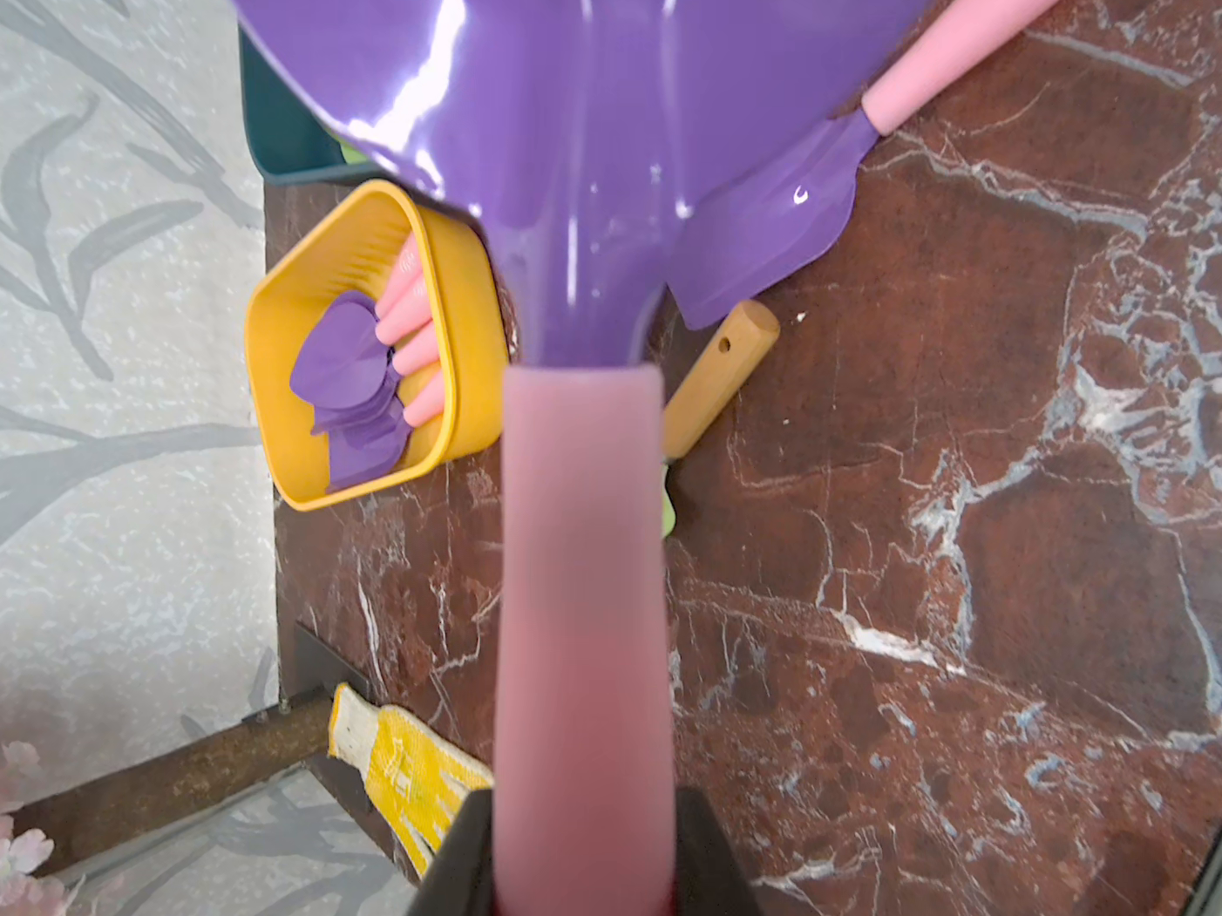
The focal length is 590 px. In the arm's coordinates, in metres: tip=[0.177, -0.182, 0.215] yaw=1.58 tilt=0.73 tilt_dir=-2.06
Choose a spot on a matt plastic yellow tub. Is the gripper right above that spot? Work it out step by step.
Matt plastic yellow tub: pixel (342, 260)
Spot straight below the gripper: (880, 553)
Offset right in the image ≈ -0.353 m
Offset up in the image ≈ 0.155 m
Image right, in the arm's axes = (cos(yaw), sin(yaw)) = (cos(1.58), sin(1.58)) = (-0.009, 1.000)
Image up, in the arm's axes = (-sin(yaw), cos(yaw)) = (-1.000, -0.009)
Move = offset right * image right + offset up * image up = -0.353 * (-0.009, 1.000) + 0.155 * (-1.000, -0.009) = (-0.152, -0.354) m
Target = tip + move = (0.177, -0.182) + (-0.152, -0.354) = (0.025, -0.536) m
Distance to move = sqrt((-0.152)^2 + (-0.354)^2) = 0.385 m
Lined up (within 0.02 m)? 0.385 >= 0.02, so no
